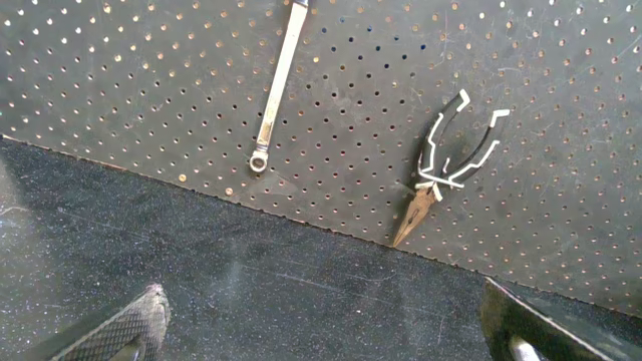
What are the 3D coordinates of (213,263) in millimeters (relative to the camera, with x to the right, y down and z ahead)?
(-90, 72, 288)

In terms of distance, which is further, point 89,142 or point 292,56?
point 89,142

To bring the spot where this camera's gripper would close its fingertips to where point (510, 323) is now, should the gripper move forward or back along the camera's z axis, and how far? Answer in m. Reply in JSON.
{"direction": "back", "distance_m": 0.020}

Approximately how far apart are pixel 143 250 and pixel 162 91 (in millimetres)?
156

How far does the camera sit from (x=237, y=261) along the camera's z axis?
0.298 metres

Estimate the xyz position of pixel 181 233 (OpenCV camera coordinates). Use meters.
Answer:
(-0.126, 0.049, 0.307)

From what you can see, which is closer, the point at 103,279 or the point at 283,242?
the point at 103,279

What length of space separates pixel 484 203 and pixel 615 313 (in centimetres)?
23.9

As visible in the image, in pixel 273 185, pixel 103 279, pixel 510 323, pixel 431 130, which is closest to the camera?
pixel 510 323

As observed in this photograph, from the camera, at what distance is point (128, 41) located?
0.309 m

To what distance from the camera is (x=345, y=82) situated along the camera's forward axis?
31.3 cm

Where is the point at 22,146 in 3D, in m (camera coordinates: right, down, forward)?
(-0.311, -0.037, 0.343)

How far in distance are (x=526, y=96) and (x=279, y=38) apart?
0.792ft

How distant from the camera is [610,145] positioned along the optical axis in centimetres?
32.5

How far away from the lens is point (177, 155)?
0.349m

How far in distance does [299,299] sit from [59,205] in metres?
0.233

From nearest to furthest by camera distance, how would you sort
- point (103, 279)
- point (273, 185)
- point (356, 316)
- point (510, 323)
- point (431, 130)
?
point (510, 323)
point (103, 279)
point (356, 316)
point (431, 130)
point (273, 185)

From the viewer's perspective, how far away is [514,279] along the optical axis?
397 mm

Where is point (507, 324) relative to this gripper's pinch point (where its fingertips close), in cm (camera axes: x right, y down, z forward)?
(4.6, -0.1, -1.9)

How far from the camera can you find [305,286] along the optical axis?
11.66 inches

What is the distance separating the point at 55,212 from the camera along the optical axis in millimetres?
284

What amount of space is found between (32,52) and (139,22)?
0.117 m

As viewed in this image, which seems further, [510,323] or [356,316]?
[356,316]

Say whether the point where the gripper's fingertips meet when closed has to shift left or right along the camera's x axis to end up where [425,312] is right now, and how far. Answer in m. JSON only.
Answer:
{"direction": "right", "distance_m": 0.107}

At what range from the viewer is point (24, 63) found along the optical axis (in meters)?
0.322

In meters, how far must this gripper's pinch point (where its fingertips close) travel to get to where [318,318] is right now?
0.191
